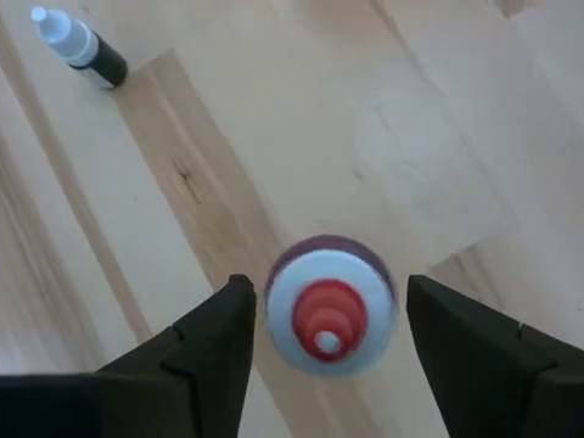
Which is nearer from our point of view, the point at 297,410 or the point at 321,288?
the point at 321,288

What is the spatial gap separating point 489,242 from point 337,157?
77 millimetres

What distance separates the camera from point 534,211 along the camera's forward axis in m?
0.171

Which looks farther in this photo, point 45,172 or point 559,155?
point 45,172

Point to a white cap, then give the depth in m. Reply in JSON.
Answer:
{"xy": [327, 309], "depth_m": 0.078}

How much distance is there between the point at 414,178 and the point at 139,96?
0.450 ft

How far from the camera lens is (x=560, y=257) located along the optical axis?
169mm

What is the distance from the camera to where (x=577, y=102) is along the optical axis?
0.172 meters

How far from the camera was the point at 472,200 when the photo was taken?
6.86 inches

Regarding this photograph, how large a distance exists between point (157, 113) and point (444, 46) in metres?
0.138

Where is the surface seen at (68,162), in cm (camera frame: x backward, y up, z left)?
(-19.5, 2.8, 11.0)

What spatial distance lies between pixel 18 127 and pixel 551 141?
0.254 meters

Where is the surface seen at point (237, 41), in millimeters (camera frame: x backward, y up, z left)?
(-190, 85, 26)

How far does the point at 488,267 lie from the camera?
0.564 feet

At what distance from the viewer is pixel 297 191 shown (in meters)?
0.183

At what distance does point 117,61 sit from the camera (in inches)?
7.36

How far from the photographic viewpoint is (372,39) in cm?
18.3
